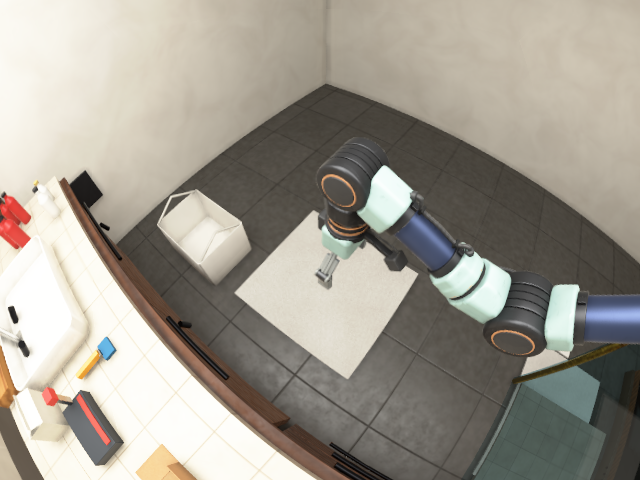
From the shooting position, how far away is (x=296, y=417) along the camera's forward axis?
137.5 centimetres

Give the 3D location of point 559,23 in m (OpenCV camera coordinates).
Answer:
(1.764, -1.594, 1.224)

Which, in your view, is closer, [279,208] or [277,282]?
[277,282]

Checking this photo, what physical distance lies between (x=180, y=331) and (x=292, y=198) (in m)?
1.481

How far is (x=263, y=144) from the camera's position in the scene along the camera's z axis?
2539mm

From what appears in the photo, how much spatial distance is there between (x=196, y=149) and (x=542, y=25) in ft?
9.731

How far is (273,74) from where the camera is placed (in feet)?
8.002

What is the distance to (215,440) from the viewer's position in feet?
1.937

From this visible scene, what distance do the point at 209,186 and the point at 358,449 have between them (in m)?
2.142

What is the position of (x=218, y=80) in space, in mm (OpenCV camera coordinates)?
(-801, -1259, 1998)

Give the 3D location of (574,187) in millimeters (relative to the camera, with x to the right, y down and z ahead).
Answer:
(2415, -498, 2032)

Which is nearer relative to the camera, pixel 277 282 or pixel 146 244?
pixel 277 282

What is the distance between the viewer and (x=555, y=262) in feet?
6.080

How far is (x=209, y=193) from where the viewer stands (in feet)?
7.302

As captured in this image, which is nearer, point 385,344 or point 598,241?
point 385,344

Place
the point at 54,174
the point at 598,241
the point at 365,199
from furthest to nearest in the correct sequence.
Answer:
the point at 598,241 → the point at 54,174 → the point at 365,199

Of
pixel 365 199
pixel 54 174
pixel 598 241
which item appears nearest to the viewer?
pixel 365 199

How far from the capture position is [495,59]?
1816 millimetres

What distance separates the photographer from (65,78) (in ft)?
3.379

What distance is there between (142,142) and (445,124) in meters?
2.705

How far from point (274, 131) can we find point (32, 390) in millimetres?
2645

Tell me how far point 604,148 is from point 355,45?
2.581 metres

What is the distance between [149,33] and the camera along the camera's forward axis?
130.5 cm
